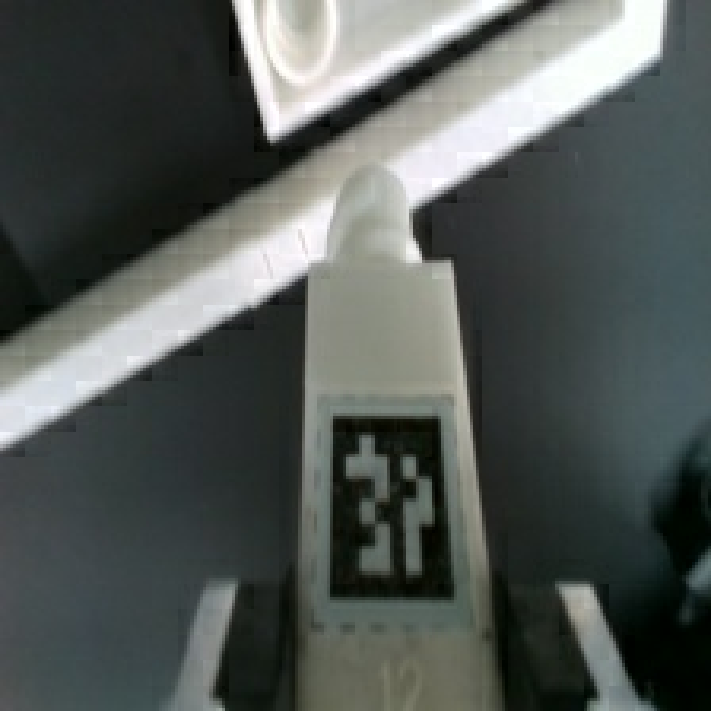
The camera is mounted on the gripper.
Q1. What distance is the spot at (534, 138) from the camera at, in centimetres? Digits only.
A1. 28.9

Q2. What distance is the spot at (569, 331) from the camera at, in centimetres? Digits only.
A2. 35.0

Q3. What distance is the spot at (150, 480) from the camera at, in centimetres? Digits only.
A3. 34.8

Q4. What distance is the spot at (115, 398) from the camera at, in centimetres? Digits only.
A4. 31.6

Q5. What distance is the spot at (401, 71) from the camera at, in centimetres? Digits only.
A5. 26.2

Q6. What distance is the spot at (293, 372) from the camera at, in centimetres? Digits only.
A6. 33.0

